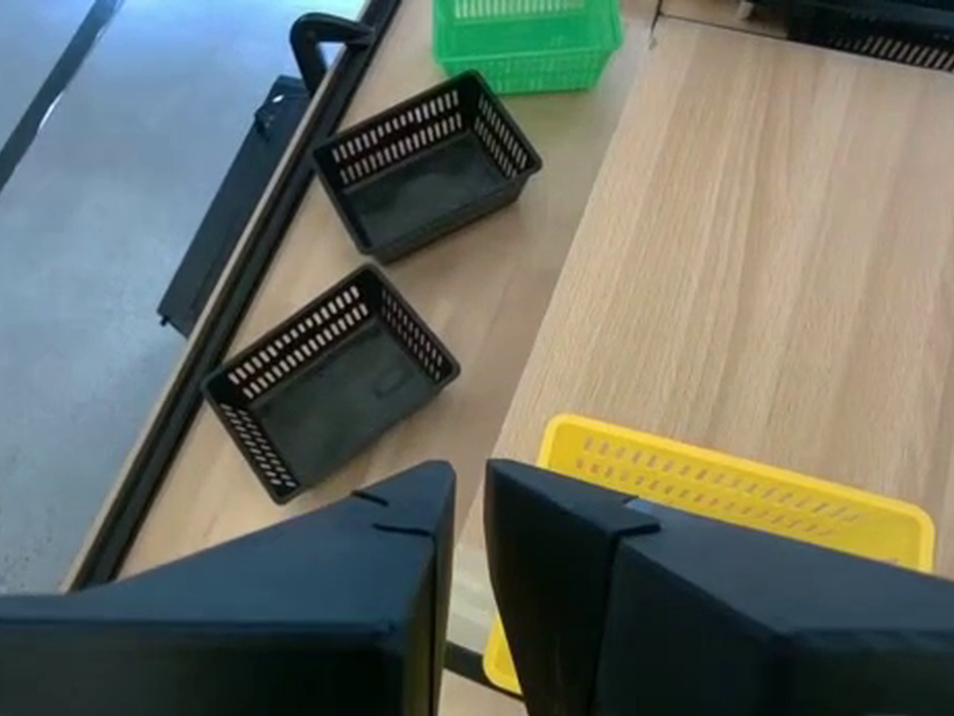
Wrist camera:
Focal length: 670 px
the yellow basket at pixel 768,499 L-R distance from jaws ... 13.9cm right
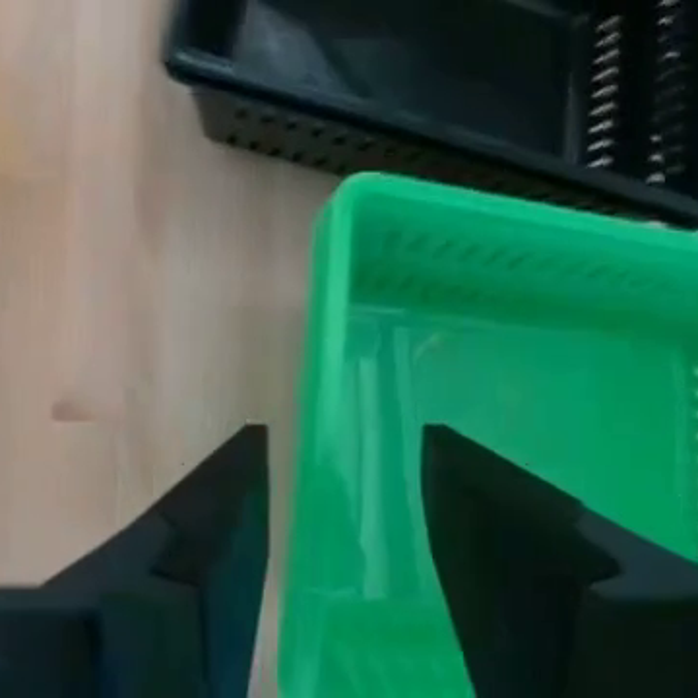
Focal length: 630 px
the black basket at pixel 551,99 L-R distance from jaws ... 16.9cm right
